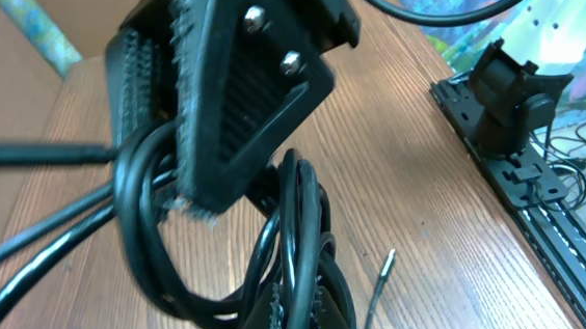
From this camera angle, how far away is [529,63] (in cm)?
32.4

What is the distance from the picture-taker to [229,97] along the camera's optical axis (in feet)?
0.326

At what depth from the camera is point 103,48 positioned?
837mm

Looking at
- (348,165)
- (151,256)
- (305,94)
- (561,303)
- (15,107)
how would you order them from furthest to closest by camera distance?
(15,107) → (348,165) → (561,303) → (305,94) → (151,256)

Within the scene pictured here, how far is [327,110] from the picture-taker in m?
0.580

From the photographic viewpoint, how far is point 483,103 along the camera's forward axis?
383 millimetres

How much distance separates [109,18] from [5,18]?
0.190 meters

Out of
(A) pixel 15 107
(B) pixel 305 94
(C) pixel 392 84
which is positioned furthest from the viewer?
(A) pixel 15 107

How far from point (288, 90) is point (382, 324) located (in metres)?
0.347

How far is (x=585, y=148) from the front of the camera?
1.349 metres

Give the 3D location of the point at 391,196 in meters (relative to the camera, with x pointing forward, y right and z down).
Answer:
(0.467, 0.136, 0.045)

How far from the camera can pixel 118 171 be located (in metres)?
0.096

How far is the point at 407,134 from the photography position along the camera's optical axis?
1.718 feet

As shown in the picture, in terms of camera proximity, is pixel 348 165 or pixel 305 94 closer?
pixel 305 94

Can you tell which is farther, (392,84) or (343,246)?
(392,84)

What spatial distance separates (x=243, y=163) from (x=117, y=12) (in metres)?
0.857

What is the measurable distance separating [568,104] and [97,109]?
1.559 meters

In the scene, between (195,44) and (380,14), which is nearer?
(195,44)

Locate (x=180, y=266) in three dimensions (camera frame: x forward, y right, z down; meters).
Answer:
(0.463, -0.154, 0.139)

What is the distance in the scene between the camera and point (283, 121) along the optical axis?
0.115 m

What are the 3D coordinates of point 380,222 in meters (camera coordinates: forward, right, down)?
(0.448, 0.117, 0.077)

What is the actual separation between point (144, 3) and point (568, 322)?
46.9 cm

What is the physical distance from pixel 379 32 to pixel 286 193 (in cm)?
66.6
